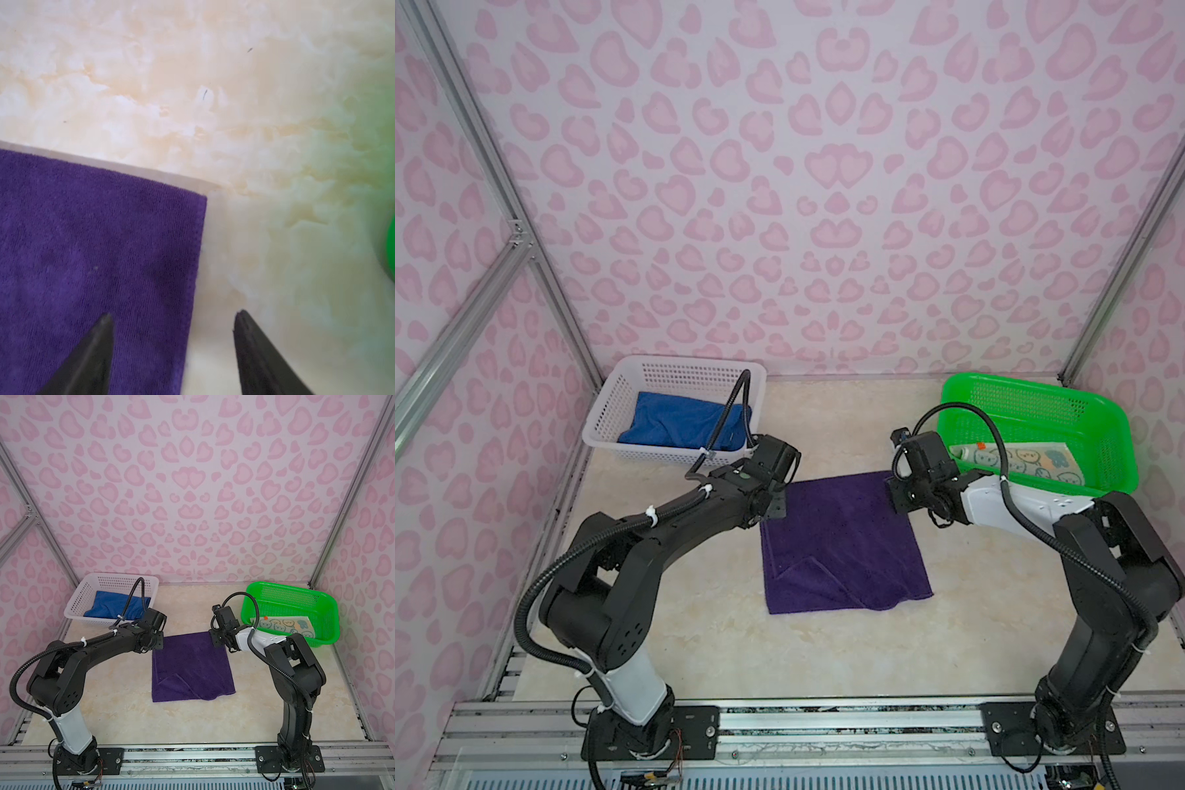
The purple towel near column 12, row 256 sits 0.109 meters from the gripper's fingertips.
